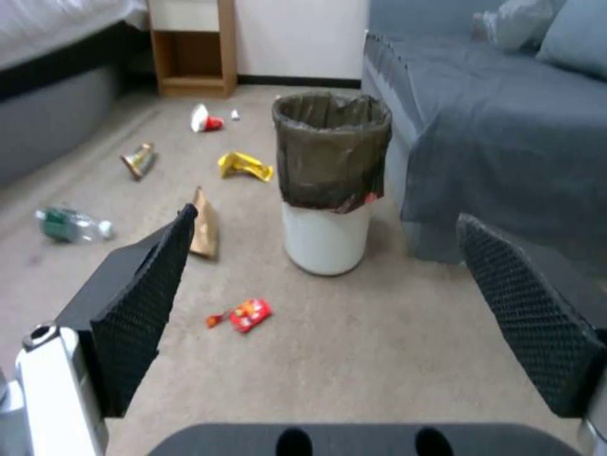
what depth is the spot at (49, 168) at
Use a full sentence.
The estimated depth of the spot at (49, 168) from the camera is 40.2 inches.
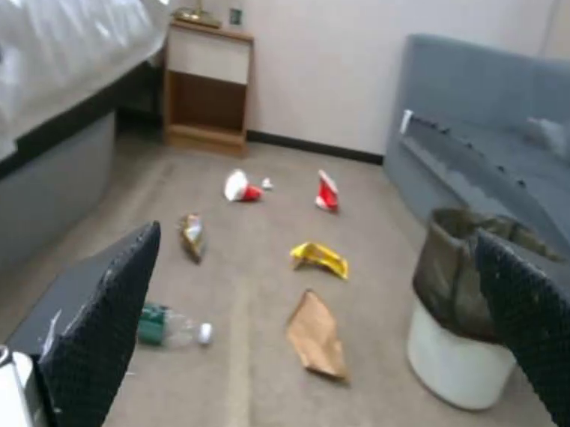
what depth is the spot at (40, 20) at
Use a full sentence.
The estimated depth of the spot at (40, 20) from the camera is 27.4 inches.
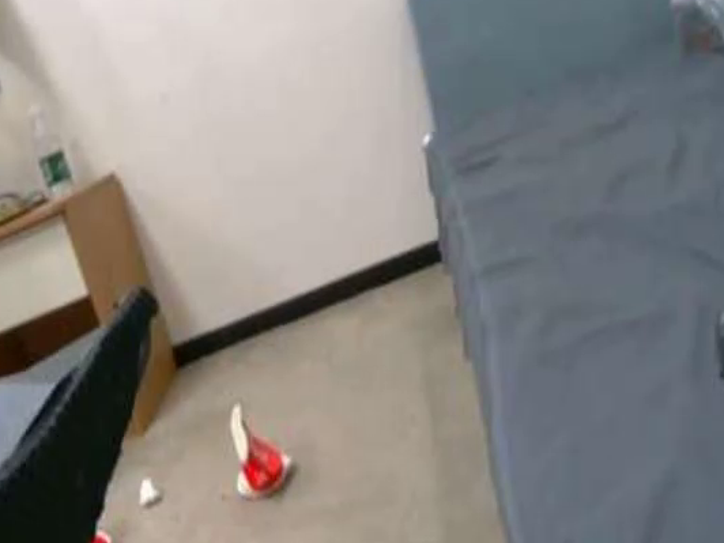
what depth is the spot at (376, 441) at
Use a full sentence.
The estimated depth of the spot at (376, 441) from the camera is 43.4 inches.
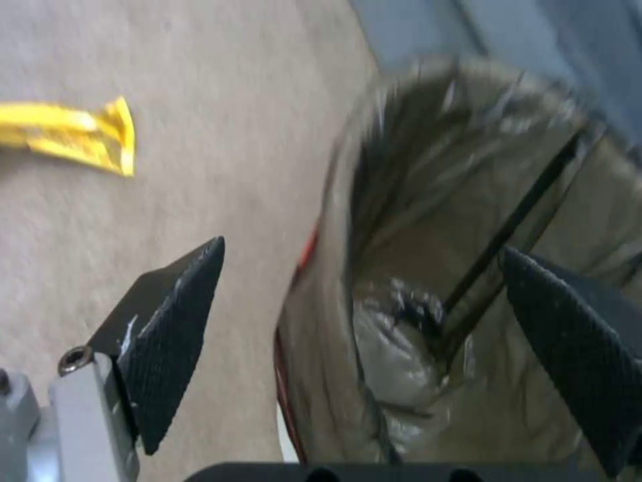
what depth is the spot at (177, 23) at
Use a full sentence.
The estimated depth of the spot at (177, 23) from the camera is 18.0 inches.
